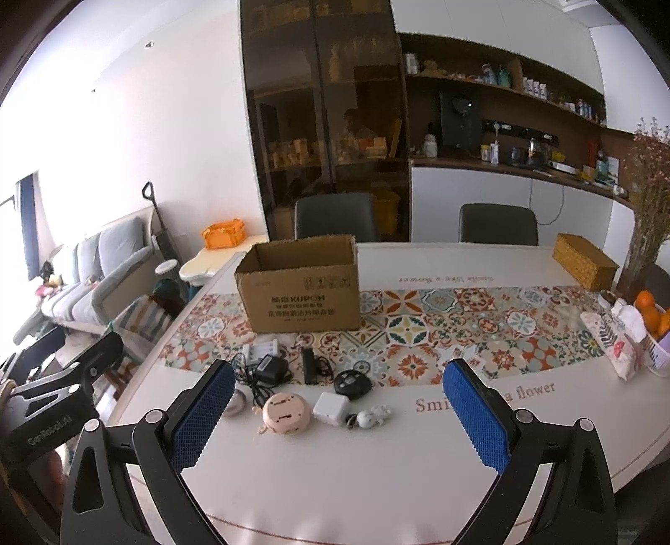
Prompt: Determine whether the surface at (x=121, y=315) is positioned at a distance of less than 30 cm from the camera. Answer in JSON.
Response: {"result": false}

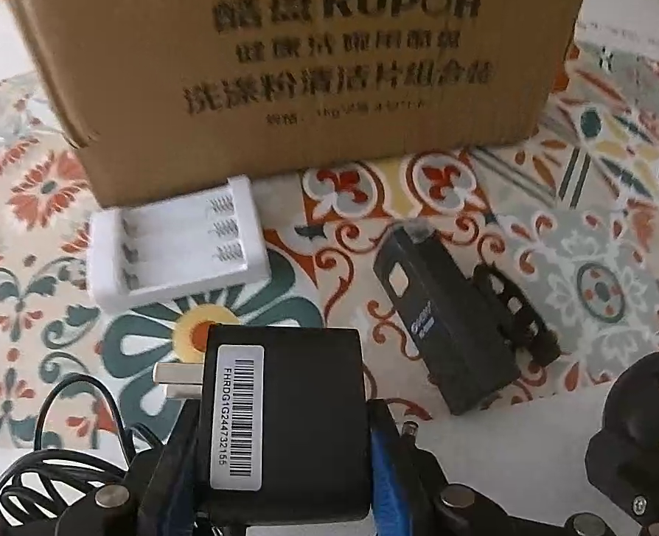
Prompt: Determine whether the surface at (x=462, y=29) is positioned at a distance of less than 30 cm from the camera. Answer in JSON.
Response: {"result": true}

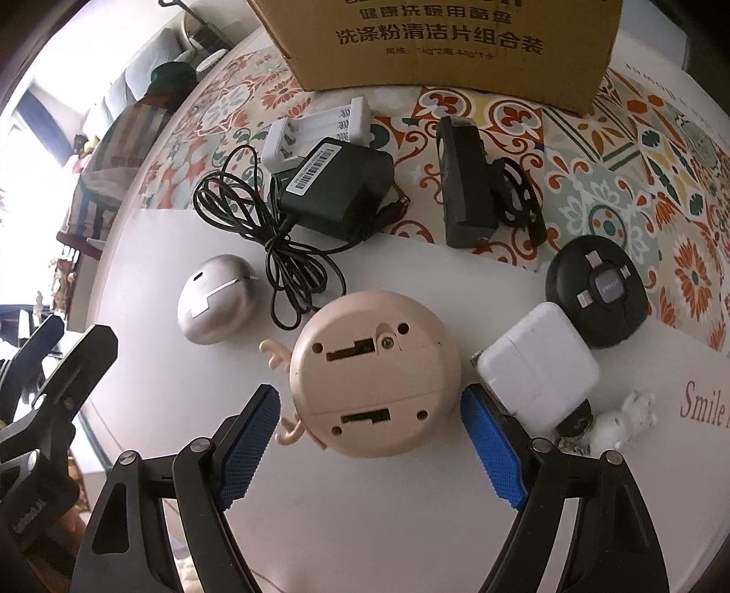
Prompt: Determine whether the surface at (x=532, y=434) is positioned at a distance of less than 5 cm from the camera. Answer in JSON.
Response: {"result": false}

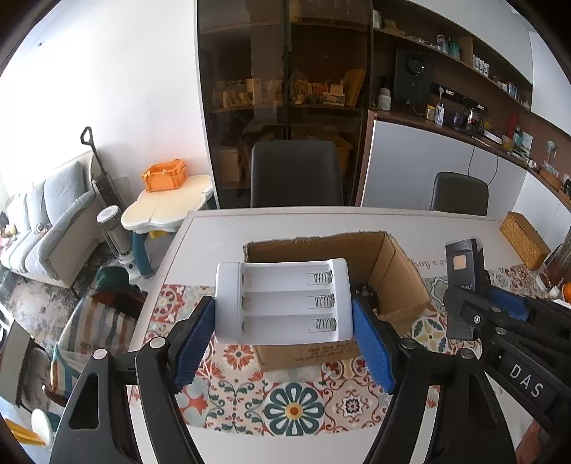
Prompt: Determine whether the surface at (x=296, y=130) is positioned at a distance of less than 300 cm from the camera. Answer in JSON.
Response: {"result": true}

